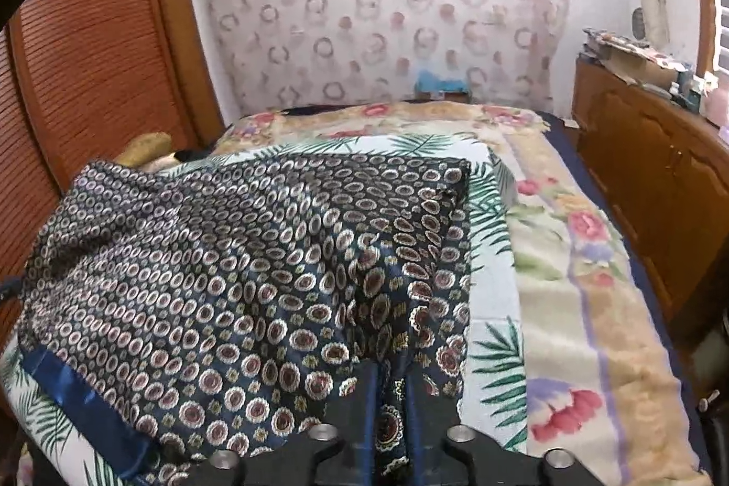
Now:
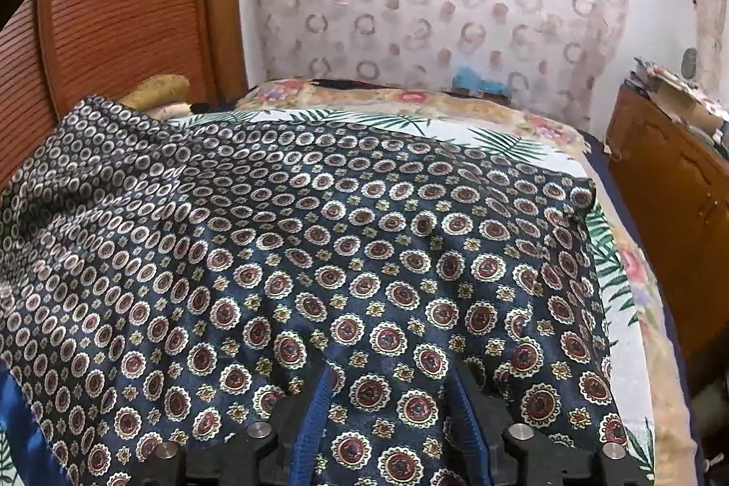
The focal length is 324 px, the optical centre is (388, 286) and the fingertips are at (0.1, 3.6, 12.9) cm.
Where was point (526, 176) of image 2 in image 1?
[412, 169]
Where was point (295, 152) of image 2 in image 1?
[254, 183]
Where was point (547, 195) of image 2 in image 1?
[425, 179]
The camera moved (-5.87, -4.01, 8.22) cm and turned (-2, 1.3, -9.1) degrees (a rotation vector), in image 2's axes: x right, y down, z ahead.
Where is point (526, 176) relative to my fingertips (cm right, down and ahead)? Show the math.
In image 1: (412, 169)
Lens distortion: too large to triangulate
Depth by eye ≈ 19.6 cm
Right of the camera ≈ 9.3 cm
Down from the camera ≈ -7.4 cm
Offset = (right, down, depth) − fingertips = (9.3, -7.4, 19.6) − (0.1, 3.6, 12.9) = (9.2, -11.0, 6.7) cm
If I closed now, would that point be between the fingertips? no
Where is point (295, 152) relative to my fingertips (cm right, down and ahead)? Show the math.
In image 1: (254, 183)
Lens distortion: too large to triangulate
Depth by eye ≈ 22.1 cm
Right of the camera ≈ -7.0 cm
Down from the camera ≈ -10.0 cm
Offset = (right, down, depth) − fingertips = (-7.0, -10.0, 22.1) − (0.1, 3.6, 12.9) = (-7.1, -13.6, 9.2) cm
If I closed now, would that point be between the fingertips? no
